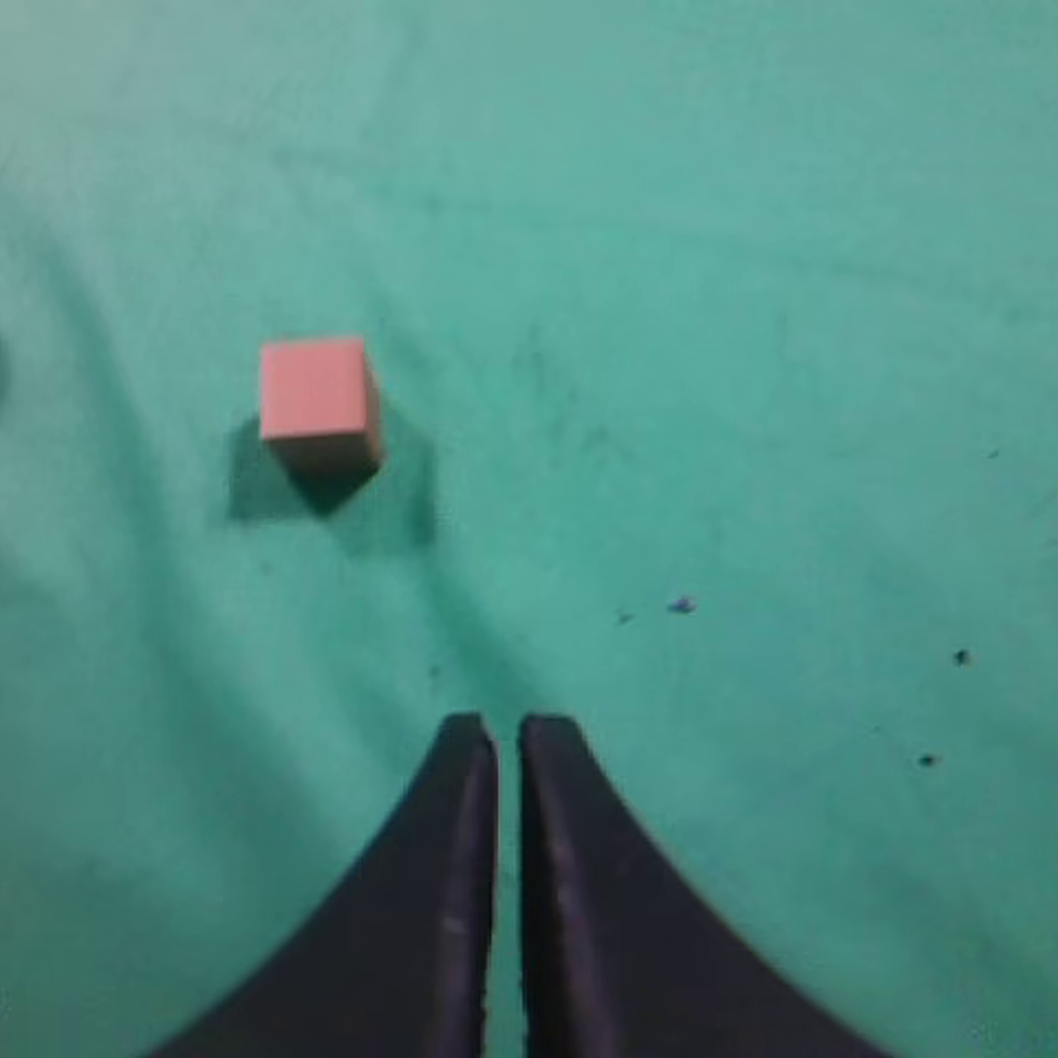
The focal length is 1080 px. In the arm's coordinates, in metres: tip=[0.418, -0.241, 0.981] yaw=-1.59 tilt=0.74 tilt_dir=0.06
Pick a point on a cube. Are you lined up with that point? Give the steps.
Cube: at (320, 413)
Spot straight below the gripper: (538, 785)
Gap right in the image ≈ -0.060 m
Gap up in the image ≈ 0.103 m
Image right, in the arm's axes = (cos(yaw), sin(yaw)) = (cos(-1.59), sin(-1.59)) = (-0.019, -1.000)
Image up, in the arm's axes = (-sin(yaw), cos(yaw)) = (1.000, -0.019)
Move = gap right × image right + gap up × image up = -0.060 × (-0.019, -1.000) + 0.103 × (1.000, -0.019) = (0.104, 0.058) m
Goal = tip + move = (0.418, -0.241) + (0.104, 0.058) = (0.522, -0.183) m
Distance to move = √(0.104² + 0.058²) = 0.119 m
Lined up (within 0.02 m)? 0.119 ≥ 0.02, so no
